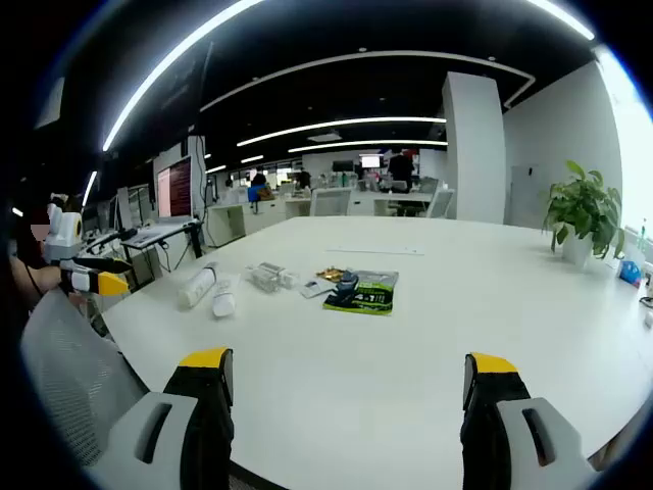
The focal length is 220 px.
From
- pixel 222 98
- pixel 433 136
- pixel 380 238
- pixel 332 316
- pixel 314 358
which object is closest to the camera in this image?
pixel 314 358

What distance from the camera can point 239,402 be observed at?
0.569 ft

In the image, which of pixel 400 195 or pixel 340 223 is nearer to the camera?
pixel 340 223

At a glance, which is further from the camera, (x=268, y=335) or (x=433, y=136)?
(x=433, y=136)

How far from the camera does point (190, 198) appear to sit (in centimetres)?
61.6

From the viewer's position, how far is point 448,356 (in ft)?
0.73

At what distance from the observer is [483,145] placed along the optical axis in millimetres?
2166

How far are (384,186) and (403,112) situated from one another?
7.771ft

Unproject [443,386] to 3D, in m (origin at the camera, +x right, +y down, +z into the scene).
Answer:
(0.114, 0.145, 0.183)

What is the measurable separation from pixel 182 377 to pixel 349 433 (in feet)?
0.52

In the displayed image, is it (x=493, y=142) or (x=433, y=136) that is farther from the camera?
(x=433, y=136)

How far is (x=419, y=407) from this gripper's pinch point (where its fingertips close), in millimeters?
126

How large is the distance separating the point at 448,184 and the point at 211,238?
4.20 m

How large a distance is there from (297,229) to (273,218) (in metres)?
2.09

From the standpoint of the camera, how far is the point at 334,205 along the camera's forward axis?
6.751 ft

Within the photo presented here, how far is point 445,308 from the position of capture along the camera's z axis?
323mm

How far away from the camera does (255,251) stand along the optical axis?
687 millimetres

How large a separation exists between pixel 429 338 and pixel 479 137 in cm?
308.9

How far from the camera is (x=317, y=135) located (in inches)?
217.40

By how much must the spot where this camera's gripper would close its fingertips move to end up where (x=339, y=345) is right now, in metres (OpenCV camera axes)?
(-0.012, 0.067, 0.141)

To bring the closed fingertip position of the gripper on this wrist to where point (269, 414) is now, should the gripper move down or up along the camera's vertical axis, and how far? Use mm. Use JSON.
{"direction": "down", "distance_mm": 107}

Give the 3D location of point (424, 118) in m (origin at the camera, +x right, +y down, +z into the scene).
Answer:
(2.026, -3.207, 4.082)

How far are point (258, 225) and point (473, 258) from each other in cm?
299.3

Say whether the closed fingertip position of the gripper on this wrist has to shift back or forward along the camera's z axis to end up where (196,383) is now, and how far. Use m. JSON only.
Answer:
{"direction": "back", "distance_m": 0.066}

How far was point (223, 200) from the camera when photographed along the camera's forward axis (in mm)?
3417

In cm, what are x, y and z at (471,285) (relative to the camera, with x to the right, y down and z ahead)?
(27.7, 6.6, 38.7)

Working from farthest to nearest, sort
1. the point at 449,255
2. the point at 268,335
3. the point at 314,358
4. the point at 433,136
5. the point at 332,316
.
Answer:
the point at 433,136 > the point at 449,255 > the point at 332,316 > the point at 268,335 > the point at 314,358
